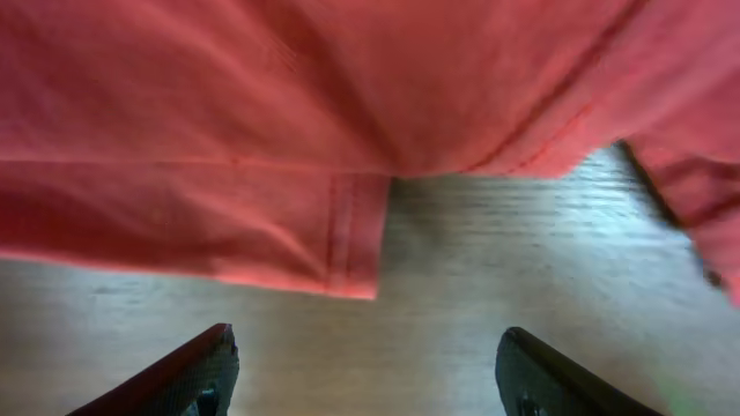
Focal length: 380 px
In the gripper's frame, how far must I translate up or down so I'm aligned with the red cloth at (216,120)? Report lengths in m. Up 0.052 m.
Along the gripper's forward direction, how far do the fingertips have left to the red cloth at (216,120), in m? 0.023 m.
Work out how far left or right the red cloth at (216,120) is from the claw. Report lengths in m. Left 0.038 m.
